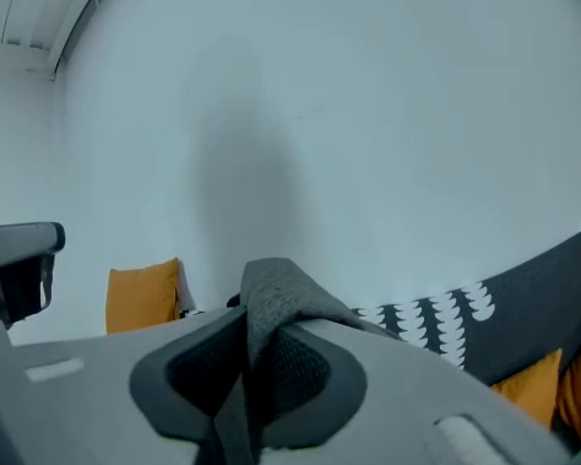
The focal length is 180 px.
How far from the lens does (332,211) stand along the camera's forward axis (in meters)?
0.325

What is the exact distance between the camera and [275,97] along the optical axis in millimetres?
296

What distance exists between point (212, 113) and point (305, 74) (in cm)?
20.9

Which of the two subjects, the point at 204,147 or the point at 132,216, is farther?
the point at 132,216

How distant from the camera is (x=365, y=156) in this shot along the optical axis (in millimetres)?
289

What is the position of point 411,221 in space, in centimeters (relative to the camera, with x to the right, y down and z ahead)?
(20.3, -1.6, 29.5)

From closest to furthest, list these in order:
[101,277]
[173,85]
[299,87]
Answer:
1. [299,87]
2. [173,85]
3. [101,277]

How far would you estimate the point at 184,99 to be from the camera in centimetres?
33.9

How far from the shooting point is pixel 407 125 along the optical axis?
10.18 inches

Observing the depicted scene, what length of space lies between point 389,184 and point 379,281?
17.0 cm

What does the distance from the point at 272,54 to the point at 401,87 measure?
242mm

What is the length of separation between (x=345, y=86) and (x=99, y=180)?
86.3 cm

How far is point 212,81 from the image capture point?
0.314 m

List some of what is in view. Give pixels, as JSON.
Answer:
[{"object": "grey fabric strap", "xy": [278, 285]}]

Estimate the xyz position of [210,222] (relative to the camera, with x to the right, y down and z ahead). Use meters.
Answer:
(-0.181, -0.021, 0.394)

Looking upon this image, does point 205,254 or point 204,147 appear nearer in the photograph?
point 204,147

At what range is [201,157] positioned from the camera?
0.363 m

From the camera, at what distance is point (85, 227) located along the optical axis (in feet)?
1.830
